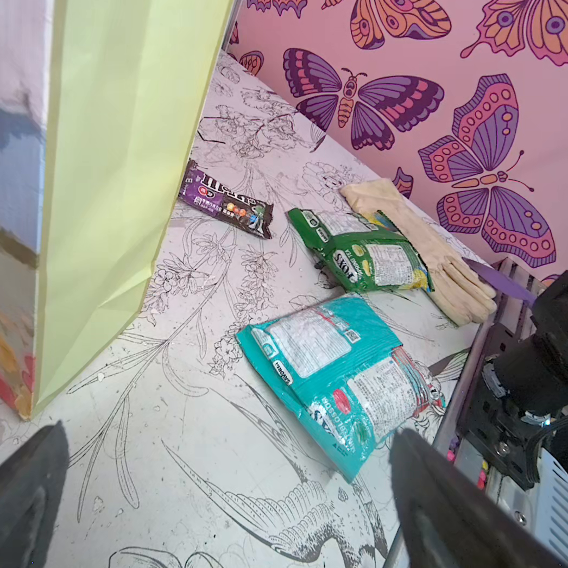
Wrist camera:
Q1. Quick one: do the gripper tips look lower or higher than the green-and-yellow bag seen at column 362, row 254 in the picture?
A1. lower

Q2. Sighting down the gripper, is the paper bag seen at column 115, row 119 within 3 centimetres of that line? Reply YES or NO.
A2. NO

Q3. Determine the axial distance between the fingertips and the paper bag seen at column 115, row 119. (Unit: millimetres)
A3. 80

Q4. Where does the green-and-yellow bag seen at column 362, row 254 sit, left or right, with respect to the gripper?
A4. right

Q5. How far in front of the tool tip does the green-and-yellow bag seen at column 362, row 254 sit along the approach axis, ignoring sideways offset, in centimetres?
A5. 30.4

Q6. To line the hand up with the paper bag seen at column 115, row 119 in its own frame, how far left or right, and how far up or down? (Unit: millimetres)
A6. left: 43, then up: 64

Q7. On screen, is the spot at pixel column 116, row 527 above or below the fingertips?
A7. below

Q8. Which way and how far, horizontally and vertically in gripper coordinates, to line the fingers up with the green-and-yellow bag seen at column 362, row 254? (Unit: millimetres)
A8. right: 152, then down: 114

